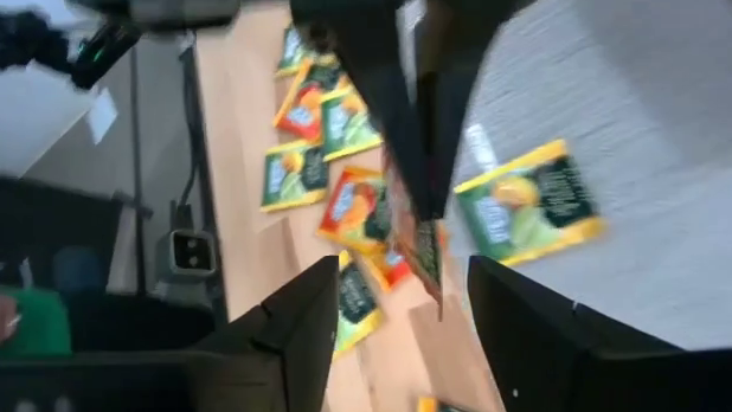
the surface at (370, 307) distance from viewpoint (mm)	293
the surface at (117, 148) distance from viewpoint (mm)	2481
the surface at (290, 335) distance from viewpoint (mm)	63
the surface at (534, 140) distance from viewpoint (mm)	258
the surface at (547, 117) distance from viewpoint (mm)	256
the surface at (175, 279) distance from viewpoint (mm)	358
